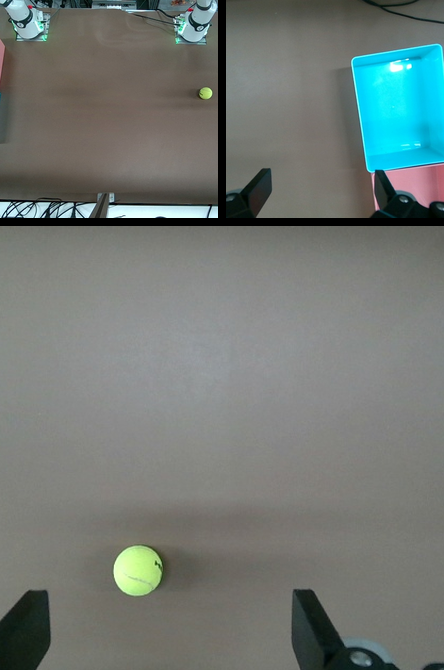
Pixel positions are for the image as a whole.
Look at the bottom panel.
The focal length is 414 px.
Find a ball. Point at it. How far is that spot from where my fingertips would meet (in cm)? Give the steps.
Where the fingertips would meet: pixel (172, 598), depth ≈ 16.4 cm
Ball: pixel (138, 571), depth ≈ 52.6 cm
Forward = object depth - fingertip depth = 52.6 - 16.4 = 36.2 cm
Right of the fingertips ≈ -6.5 cm
Down from the fingertips ≈ 10.3 cm
Total distance = √(forward² + right² + down²) = √(36.2² + (-6.5)² + 10.3²) = 38.2 cm
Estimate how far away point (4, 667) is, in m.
0.118
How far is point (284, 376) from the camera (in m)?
0.568
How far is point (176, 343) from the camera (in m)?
0.570
